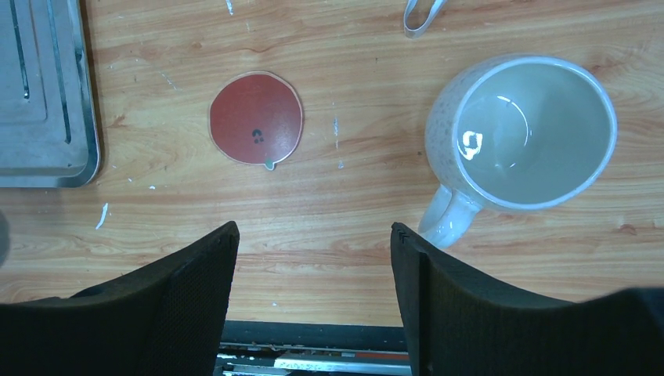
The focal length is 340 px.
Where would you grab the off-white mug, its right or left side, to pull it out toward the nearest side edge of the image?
right
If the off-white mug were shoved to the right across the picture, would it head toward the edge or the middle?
the edge
